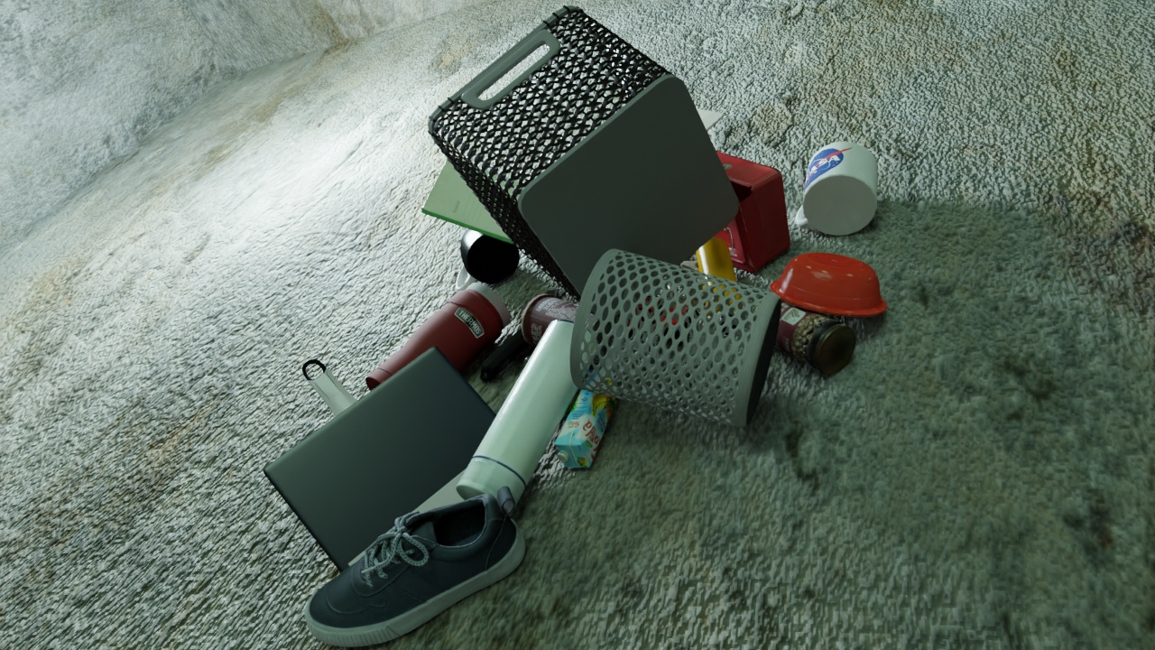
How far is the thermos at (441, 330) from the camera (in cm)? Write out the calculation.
Edges: (371, 389), (482, 283)
Physical size parallel to the image plane: about 20.6 cm
Apparent size = sqrt((482 - 371)^2 + (389 - 283)^2) = 153 px
Focal length: about 830 px
Distance = focal length * physical size / apparent size = 830 * 20.6 / 153 = 111.8 cm
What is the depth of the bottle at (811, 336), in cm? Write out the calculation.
Edges: (777, 331), (853, 353)
Physical size parallel to the image plane: about 8.7 cm
Apparent size = sqrt((853 - 777)^2 + (353 - 331)^2) = 79 px
Distance = focal length * physical size / apparent size = 830 * 8.7 / 79 = 91.4 cm
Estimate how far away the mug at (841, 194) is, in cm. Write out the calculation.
Edges: (837, 141), (837, 235)
Physical size parallel to the image plane: about 12.5 cm
Apparent size = 235 - 141 = 94 px
Distance = focal length * physical size / apparent size = 830 * 12.5 / 94 = 110.4 cm
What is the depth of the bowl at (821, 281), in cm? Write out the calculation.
Edges: (770, 286), (886, 309)
Physical size parallel to the image plane: about 13.4 cm
Apparent size = sqrt((886 - 770)^2 + (309 - 286)^2) = 118 px
Distance = focal length * physical size / apparent size = 830 * 13.4 / 118 = 94.3 cm
